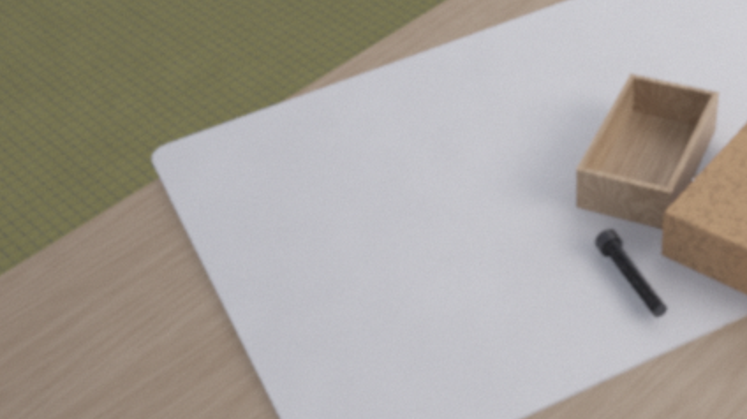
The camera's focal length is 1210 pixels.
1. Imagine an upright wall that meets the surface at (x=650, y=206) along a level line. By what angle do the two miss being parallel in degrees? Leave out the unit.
0
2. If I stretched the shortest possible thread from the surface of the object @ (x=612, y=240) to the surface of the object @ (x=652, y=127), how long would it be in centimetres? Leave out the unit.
1.7
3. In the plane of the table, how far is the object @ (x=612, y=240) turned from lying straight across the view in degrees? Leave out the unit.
69
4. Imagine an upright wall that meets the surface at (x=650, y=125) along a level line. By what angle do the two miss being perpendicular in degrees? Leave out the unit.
1
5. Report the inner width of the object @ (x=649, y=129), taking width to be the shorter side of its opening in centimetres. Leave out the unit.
4.4
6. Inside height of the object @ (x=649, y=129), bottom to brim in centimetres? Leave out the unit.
2.4
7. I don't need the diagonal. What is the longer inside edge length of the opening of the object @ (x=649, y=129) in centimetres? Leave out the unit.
7.7
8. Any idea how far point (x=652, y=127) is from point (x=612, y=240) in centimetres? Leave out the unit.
9.8
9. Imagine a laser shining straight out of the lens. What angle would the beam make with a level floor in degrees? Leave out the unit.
43
